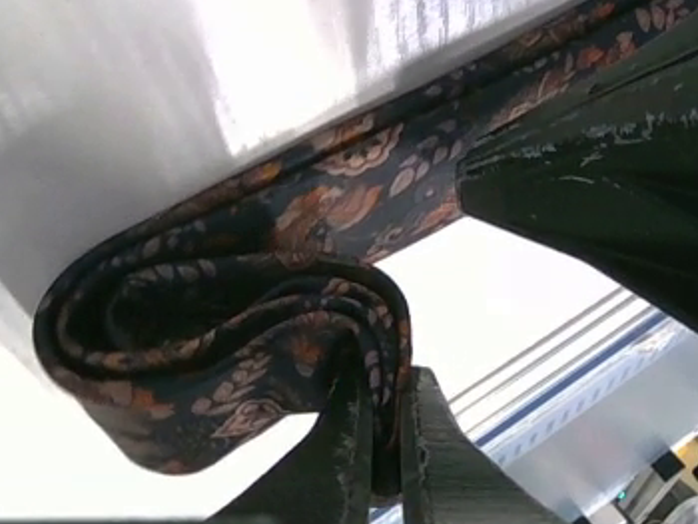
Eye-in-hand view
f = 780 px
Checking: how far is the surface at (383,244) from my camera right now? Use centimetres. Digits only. 18.4
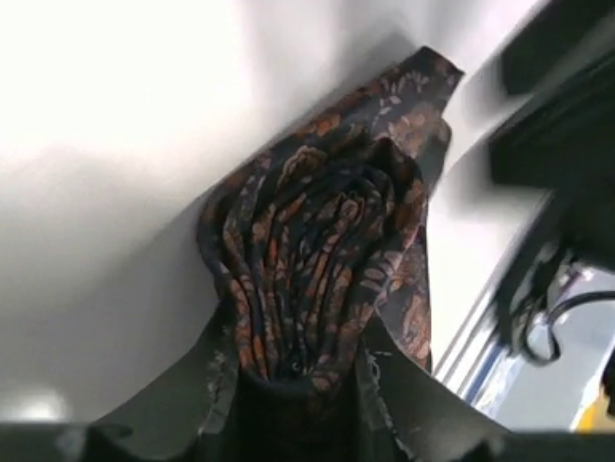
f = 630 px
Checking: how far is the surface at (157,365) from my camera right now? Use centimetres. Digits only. 14.5
